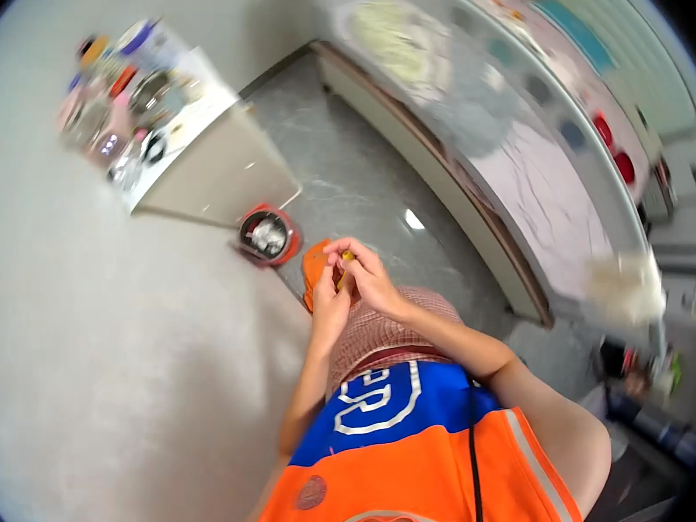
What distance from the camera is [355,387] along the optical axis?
0.363m

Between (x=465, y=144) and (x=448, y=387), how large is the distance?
85.2 cm

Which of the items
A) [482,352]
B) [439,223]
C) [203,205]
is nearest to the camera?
[482,352]

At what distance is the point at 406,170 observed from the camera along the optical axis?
136.8cm

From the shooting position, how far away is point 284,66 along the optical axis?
130.6 centimetres

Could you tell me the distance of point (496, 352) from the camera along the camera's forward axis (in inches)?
13.80

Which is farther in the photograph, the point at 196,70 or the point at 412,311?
the point at 196,70

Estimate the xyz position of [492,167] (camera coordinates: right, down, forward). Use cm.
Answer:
(54.0, -34.6, 85.7)

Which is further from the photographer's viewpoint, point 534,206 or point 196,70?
point 534,206

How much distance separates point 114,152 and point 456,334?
36.19 inches

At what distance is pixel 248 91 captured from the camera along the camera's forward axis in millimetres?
1377

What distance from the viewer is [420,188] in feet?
4.491

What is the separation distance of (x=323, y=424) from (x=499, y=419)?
0.715 feet

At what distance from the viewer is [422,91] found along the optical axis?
84.0 centimetres

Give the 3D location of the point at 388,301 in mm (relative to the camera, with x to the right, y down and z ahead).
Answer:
(55, 54, 362)

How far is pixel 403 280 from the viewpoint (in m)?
1.369

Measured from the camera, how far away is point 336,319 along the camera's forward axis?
0.378 meters

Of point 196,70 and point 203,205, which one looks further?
point 203,205

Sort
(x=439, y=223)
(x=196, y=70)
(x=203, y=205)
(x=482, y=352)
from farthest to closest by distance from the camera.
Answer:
(x=439, y=223) > (x=203, y=205) > (x=196, y=70) > (x=482, y=352)

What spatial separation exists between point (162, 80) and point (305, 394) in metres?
0.799

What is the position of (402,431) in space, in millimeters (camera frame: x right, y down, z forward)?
(58, 171, 229)

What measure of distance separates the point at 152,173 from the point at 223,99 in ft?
0.855

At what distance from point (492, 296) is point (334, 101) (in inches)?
59.34
